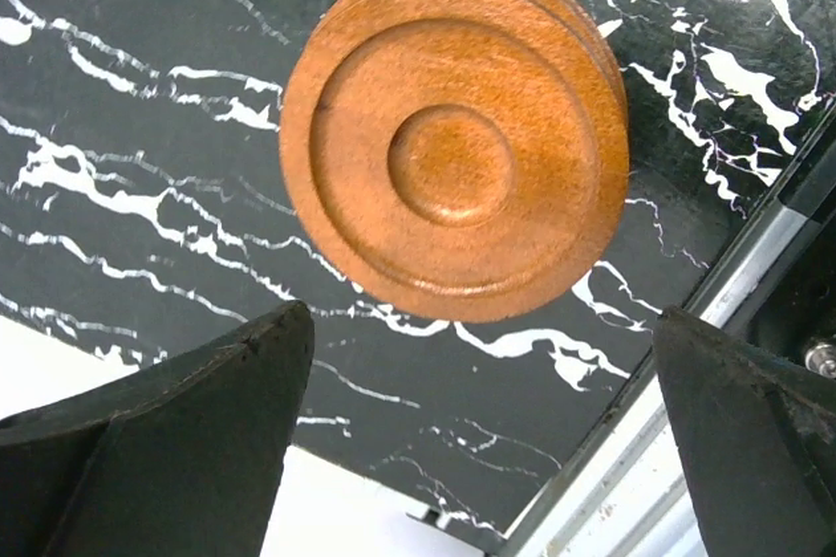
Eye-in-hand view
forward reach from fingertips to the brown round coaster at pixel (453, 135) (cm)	6
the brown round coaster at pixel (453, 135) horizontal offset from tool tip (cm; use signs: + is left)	1
